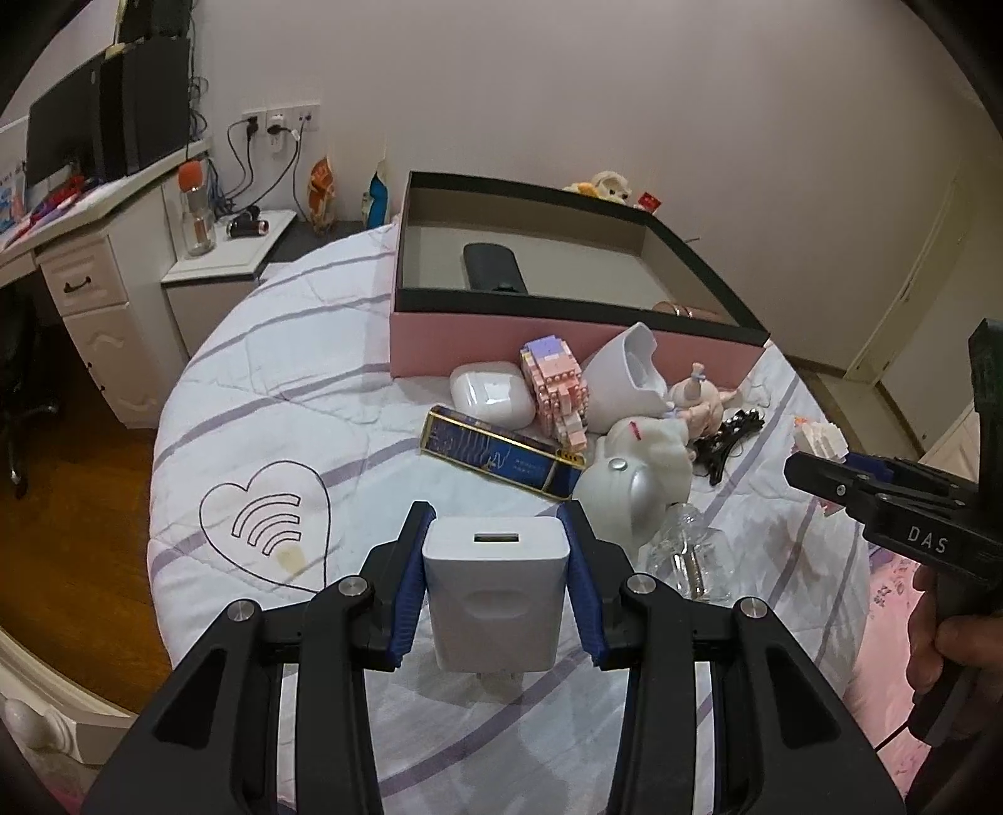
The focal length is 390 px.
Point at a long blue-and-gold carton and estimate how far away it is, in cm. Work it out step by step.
Pixel: (502, 461)
Edges: (492, 478), (508, 433)
Size in pixels = sqrt((508 - 492)**2 + (478 - 433)**2) = 48 px
True size ~ 2.3 cm
Depth = focal length * true size / size in pixels = 390 * 2.3 / 48 = 18.7 cm
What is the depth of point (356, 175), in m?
0.941
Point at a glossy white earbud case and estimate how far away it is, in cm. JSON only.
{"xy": [491, 395], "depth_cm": 20.2}
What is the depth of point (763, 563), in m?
0.175
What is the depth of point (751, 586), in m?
0.164
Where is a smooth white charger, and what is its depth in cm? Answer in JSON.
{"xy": [495, 602], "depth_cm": 9.7}
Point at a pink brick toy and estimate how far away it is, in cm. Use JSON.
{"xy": [557, 392], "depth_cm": 18.1}
